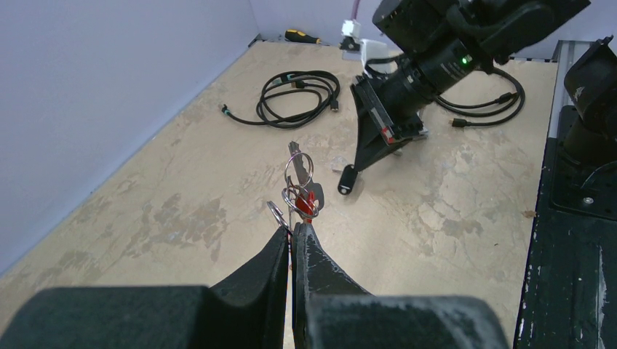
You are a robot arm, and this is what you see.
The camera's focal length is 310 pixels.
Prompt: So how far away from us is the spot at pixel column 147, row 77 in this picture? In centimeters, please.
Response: It's about 67 centimeters away.

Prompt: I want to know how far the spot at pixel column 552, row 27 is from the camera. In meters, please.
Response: It's roughly 0.26 meters from the lens.

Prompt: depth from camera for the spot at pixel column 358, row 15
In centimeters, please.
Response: I'd estimate 74 centimeters.

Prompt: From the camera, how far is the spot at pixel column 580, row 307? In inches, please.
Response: Roughly 12 inches.

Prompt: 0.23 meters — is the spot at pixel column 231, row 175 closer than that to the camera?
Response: no

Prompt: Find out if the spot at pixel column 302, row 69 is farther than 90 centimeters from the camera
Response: no

